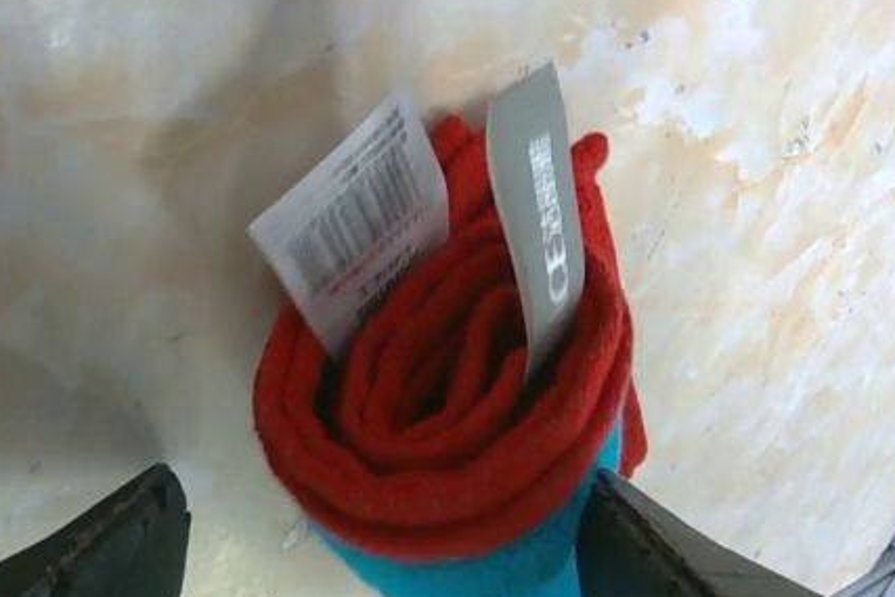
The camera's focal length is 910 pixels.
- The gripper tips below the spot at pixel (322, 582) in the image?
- Nope.
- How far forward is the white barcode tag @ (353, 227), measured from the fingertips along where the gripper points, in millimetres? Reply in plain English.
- Measured along the approach axis, the fingertips are short of the white barcode tag @ (353, 227) by 31 millimetres.
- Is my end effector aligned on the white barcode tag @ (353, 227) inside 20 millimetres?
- Nope
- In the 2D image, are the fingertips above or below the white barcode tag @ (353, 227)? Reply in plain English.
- In the 2D image, the fingertips are below the white barcode tag @ (353, 227).
